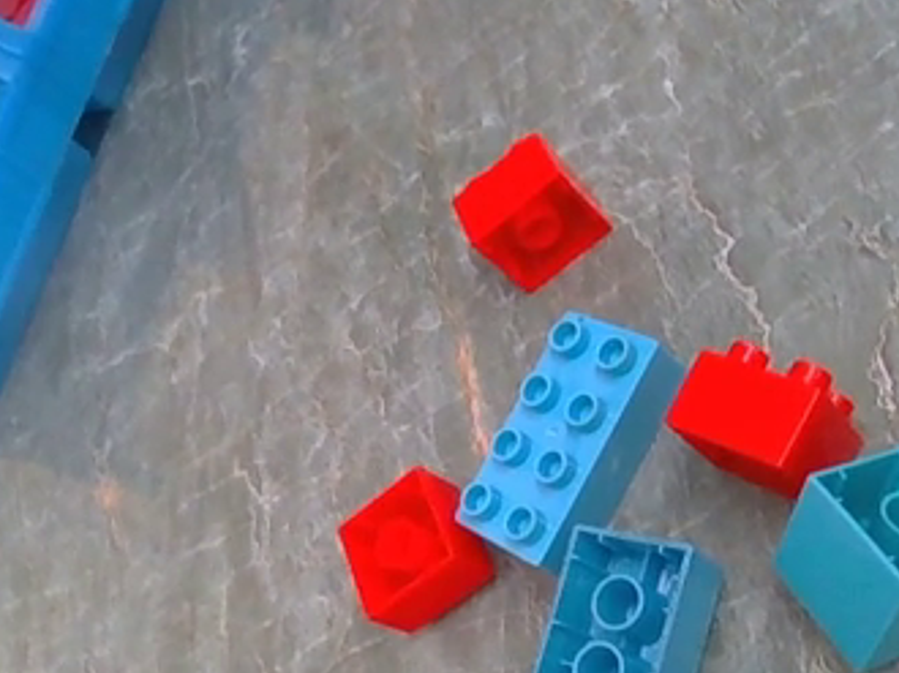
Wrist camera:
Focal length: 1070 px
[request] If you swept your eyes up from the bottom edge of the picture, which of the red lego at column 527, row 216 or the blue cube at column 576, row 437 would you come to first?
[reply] the blue cube
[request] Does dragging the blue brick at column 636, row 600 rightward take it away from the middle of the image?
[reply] yes
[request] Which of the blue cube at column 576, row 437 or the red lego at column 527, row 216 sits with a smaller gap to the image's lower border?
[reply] the blue cube
